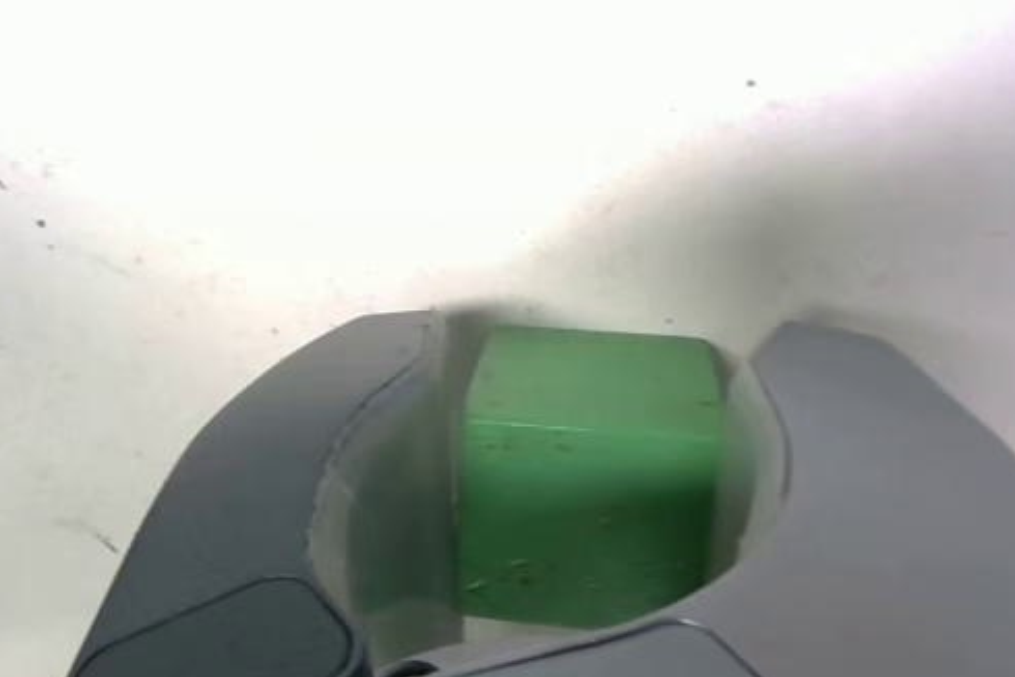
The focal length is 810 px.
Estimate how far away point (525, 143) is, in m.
0.142
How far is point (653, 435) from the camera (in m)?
0.118
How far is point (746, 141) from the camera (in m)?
0.134
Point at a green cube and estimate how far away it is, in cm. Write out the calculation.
Position in the image: (591, 454)
Edges: (463, 472), (713, 487)
Apparent span = √((713 - 463)² + (487 - 472)²) = 250 px
Actual span ≈ 3.7 cm
Depth = focal length · actual span / apparent span = 810 · 3.7 / 250 = 12.0 cm
